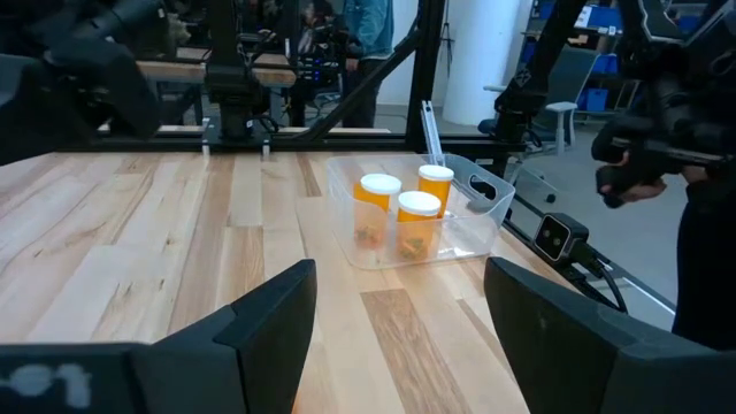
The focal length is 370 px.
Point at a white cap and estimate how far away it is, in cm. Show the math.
Position in the image: (420, 202)
Endpoints: (398, 197), (439, 208)
Apparent size = sqrt((439 - 398)^2 + (208 - 197)^2) = 42 px
Real size ≈ 4.5 cm
Distance from the camera = focal length * real size / apparent size = 370 * 4.5 / 42 = 39.6 cm
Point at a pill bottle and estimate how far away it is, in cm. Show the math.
Position in the image: (435, 174)
Endpoints: (419, 186), (448, 194)
Apparent size = sqrt((448 - 419)^2 + (194 - 186)^2) = 30 px
Real size ≈ 3.5 cm
Distance from the camera = focal length * real size / apparent size = 370 * 3.5 / 30 = 43.2 cm
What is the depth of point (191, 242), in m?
0.420
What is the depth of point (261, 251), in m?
0.416
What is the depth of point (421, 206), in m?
0.392
